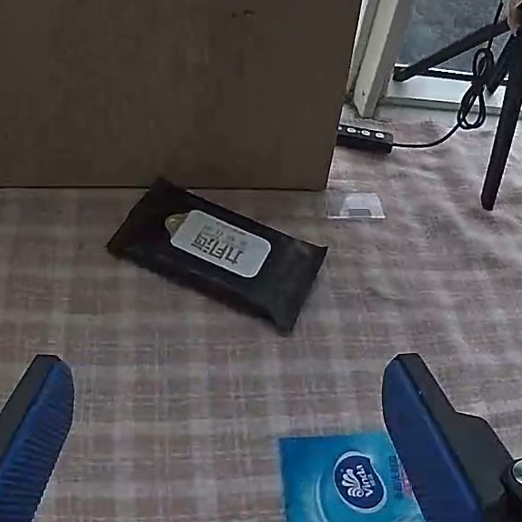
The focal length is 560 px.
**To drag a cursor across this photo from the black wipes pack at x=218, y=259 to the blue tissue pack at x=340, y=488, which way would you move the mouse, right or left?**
right

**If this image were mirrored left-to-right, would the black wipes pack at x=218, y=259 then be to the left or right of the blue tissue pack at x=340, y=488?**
right

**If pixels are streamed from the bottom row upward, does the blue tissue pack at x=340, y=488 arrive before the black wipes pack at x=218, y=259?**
yes

